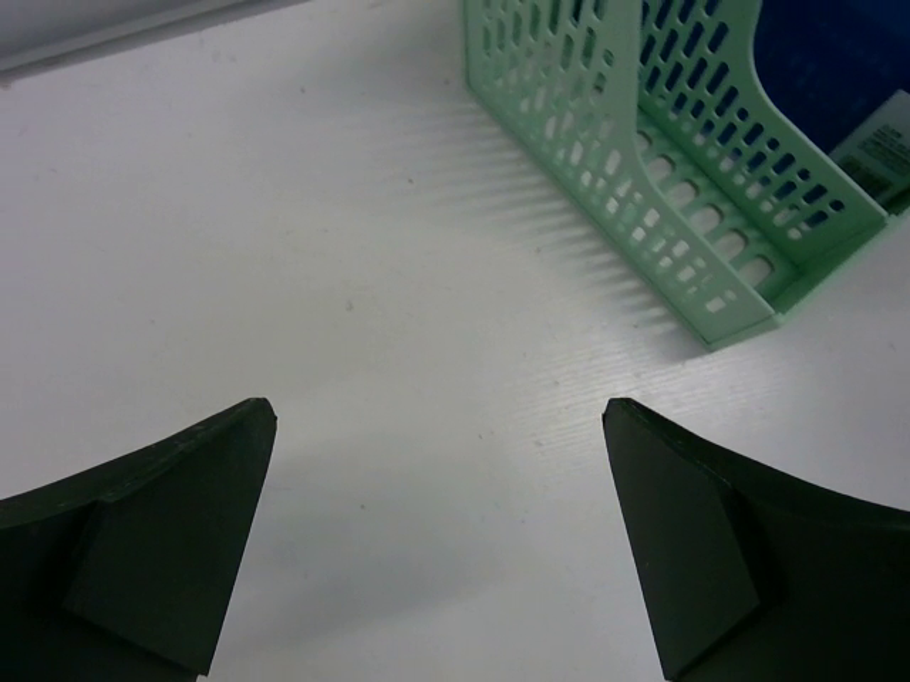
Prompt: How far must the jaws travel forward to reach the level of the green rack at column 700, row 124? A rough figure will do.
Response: About 245 millimetres

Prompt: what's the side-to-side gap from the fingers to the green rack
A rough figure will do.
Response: 157 millimetres to the right

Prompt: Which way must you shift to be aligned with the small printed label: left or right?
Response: Right

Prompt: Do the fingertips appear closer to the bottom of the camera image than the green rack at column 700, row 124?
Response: Yes

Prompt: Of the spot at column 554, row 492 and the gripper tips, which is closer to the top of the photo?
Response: The gripper tips

